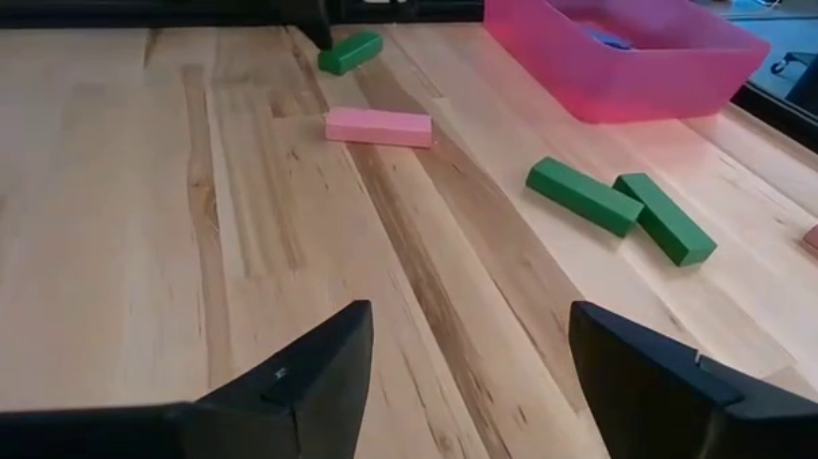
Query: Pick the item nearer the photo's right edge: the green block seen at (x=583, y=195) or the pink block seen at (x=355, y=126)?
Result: The green block
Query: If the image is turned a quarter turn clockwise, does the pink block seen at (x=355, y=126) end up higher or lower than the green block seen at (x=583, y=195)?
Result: Higher
